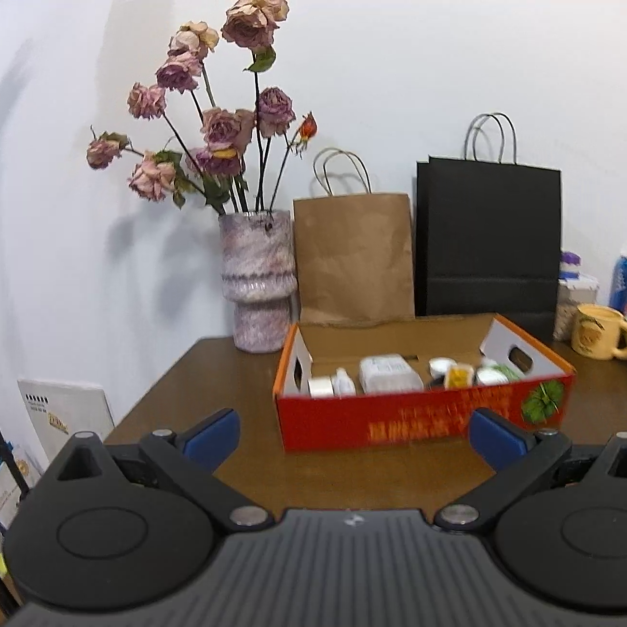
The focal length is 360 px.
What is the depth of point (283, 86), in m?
0.578
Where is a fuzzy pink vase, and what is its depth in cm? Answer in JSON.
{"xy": [259, 264], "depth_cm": 55.7}
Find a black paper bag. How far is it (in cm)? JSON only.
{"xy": [487, 221], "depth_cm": 55.6}
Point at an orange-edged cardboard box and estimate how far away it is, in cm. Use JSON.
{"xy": [532, 401], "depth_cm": 35.5}
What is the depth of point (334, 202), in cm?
60.5
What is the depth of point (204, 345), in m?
0.654
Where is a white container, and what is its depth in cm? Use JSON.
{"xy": [382, 373], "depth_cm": 43.2}
